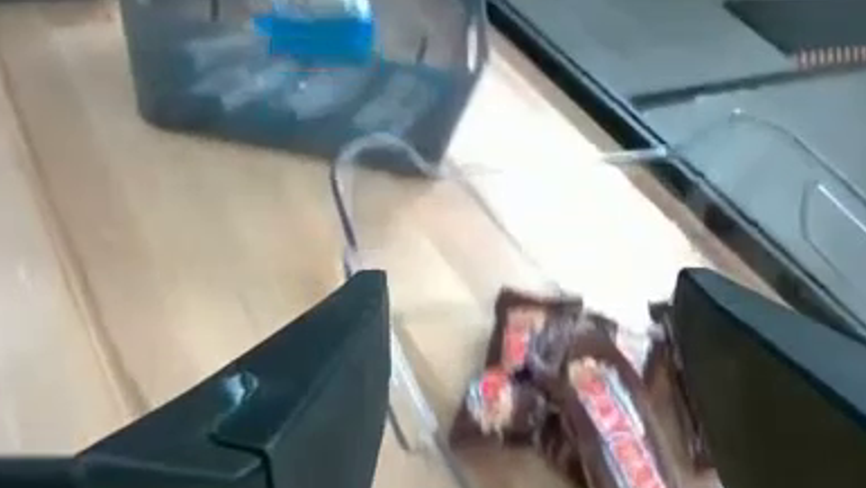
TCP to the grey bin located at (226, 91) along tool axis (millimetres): 300
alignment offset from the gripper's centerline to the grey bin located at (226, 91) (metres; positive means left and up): 0.154, -0.038
